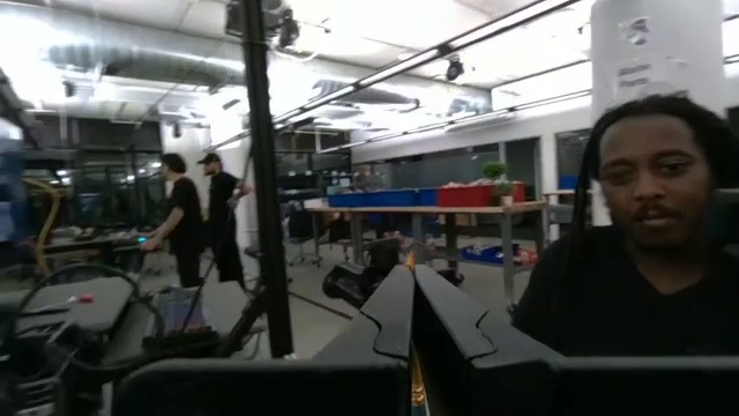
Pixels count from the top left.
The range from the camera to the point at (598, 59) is 235.2 centimetres.
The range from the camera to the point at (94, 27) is 332.1 centimetres.
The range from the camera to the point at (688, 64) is 204.7 centimetres.
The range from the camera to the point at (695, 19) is 203.5 centimetres.
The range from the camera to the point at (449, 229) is 368.9 centimetres.
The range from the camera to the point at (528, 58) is 428.8 centimetres.
